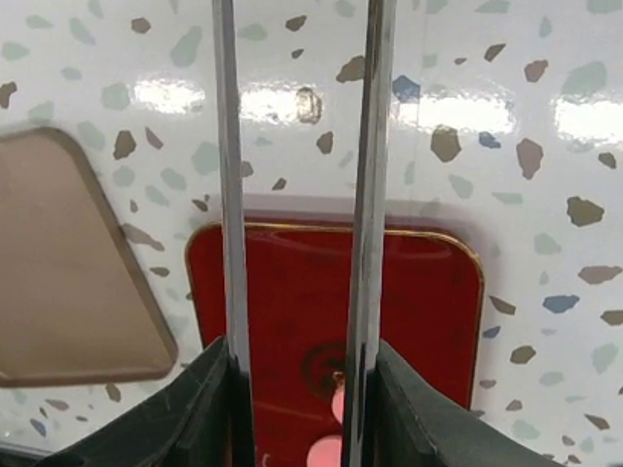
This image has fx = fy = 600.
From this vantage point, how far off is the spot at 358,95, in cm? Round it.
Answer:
30 cm
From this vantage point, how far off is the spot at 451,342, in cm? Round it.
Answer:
35 cm
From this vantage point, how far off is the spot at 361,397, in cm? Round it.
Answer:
12 cm
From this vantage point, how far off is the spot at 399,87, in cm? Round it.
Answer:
29 cm
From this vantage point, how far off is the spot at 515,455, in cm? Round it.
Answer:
7 cm
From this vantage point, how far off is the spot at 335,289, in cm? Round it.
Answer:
36 cm
